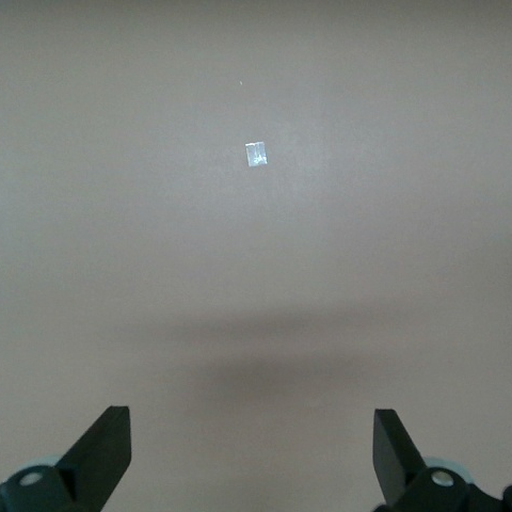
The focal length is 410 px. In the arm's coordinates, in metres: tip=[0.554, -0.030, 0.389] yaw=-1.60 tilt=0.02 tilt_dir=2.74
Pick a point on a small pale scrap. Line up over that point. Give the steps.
Small pale scrap: at (256, 152)
Spot straight below the gripper: (275, 274)
Error right in the image ≈ -0.023 m
Error up in the image ≈ 0.163 m
Image right, in the arm's axes = (cos(yaw), sin(yaw)) = (cos(-1.60), sin(-1.60)) = (-0.029, -1.000)
Image up, in the arm's axes = (-sin(yaw), cos(yaw)) = (1.000, -0.029)
Move = error right × image right + error up × image up = -0.023 × (-0.029, -1.000) + 0.163 × (1.000, -0.029) = (0.164, 0.018) m
New position = tip + move = (0.554, -0.030) + (0.164, 0.018) = (0.718, -0.012) m
Length of the move = √(0.164² + 0.018²) = 0.165 m
Lined up before the move (within 0.02 m)? 0.165 ≥ 0.02, so no
